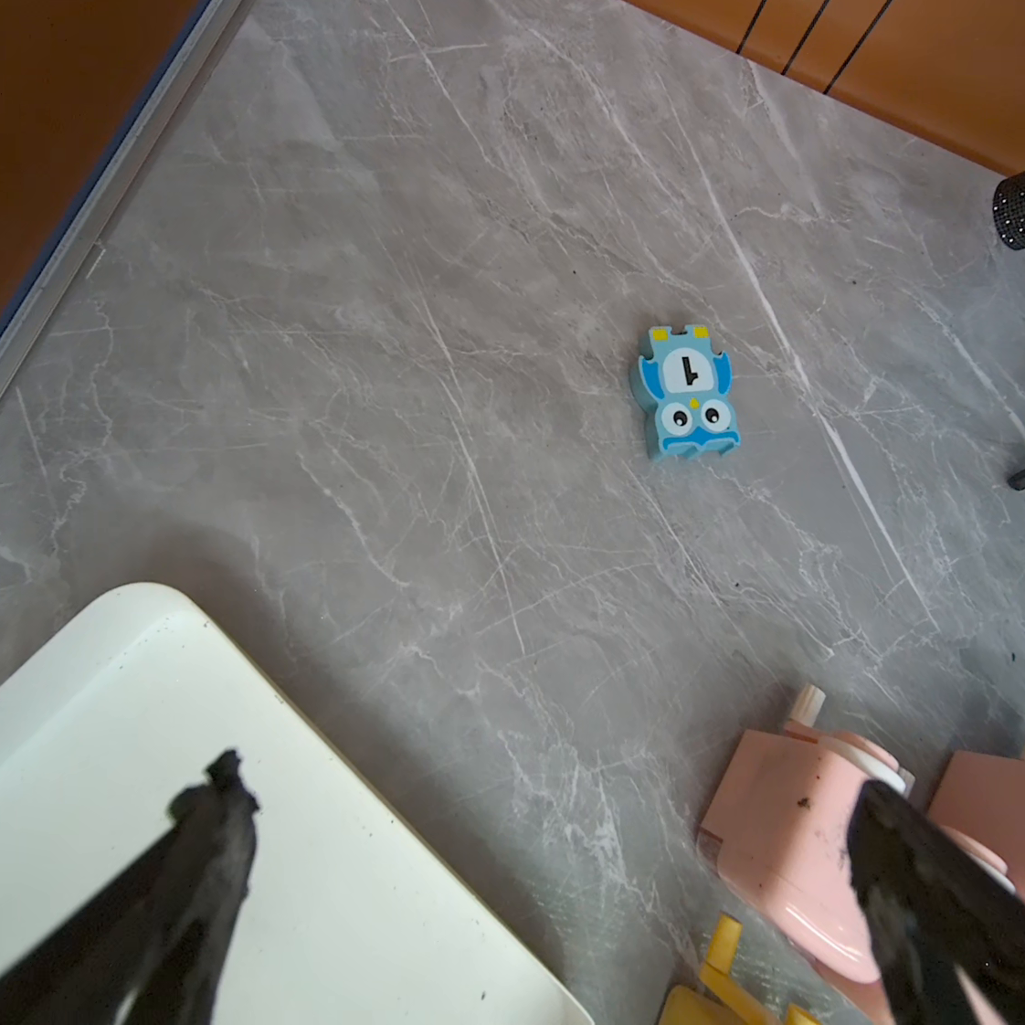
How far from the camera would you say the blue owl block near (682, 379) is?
It's 340 mm away.

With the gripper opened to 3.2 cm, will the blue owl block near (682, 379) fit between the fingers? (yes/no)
No.

